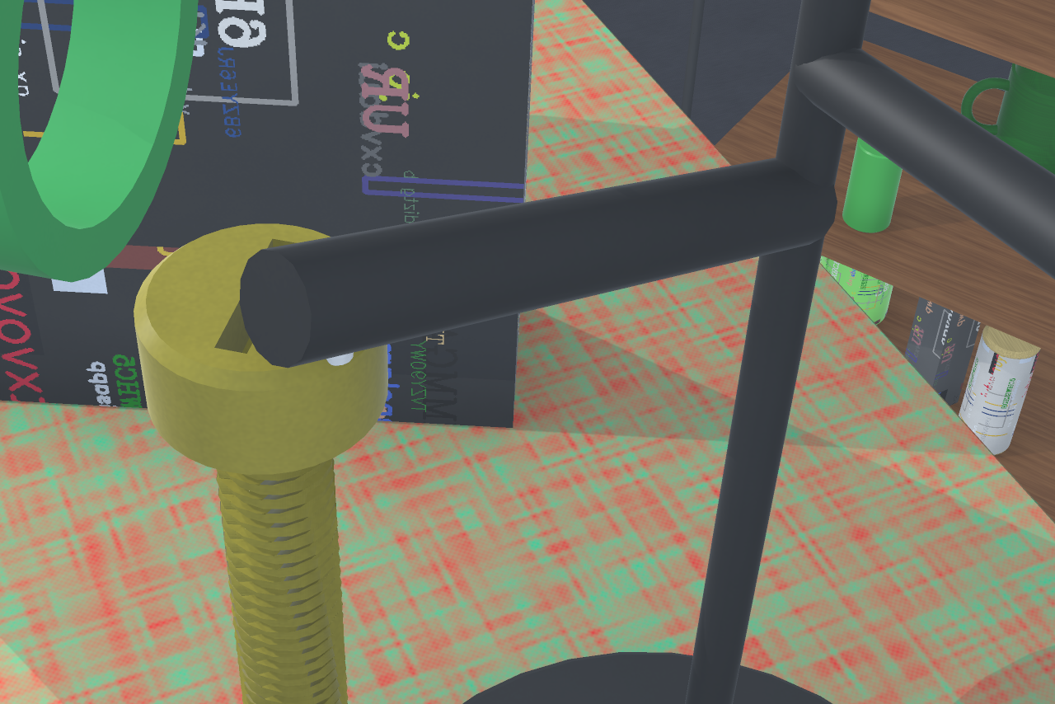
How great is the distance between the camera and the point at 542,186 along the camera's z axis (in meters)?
0.617

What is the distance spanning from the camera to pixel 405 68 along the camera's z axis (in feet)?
1.450

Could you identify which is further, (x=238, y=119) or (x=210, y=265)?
(x=238, y=119)

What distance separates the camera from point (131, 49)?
376 mm

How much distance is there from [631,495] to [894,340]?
131.4 cm

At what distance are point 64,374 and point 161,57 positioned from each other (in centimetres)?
17.1

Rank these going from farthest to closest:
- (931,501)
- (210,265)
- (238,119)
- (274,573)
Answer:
(931,501) → (238,119) → (274,573) → (210,265)

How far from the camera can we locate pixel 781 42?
2200 mm

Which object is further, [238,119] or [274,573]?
[238,119]

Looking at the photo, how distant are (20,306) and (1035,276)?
1.136m

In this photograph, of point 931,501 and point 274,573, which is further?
point 931,501

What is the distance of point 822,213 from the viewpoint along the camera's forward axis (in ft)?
0.826

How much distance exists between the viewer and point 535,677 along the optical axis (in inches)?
17.51

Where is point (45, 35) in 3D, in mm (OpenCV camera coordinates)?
(-121, -79, 439)

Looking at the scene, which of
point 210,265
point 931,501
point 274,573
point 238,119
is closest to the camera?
point 210,265

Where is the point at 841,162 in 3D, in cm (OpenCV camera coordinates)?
(28.4, -17.1, 158.9)

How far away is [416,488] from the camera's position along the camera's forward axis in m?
0.510

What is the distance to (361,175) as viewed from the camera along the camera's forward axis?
465 mm

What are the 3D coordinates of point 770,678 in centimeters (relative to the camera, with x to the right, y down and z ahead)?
(6.2, 8.3, 44.7)

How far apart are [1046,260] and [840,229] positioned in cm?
134.1

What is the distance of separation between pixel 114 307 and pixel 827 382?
8.59 inches

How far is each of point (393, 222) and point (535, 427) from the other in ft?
0.289

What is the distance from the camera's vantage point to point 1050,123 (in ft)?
5.066
